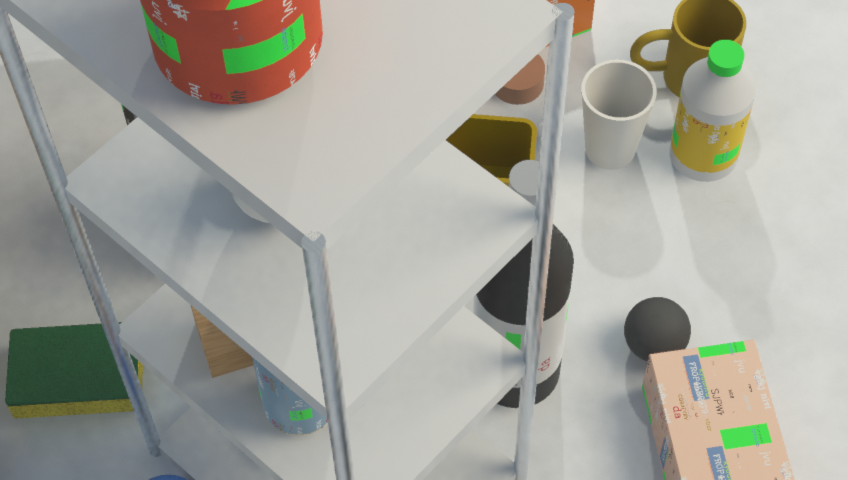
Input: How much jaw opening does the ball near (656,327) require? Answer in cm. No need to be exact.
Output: It's about 5 cm across.
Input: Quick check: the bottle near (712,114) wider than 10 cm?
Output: no
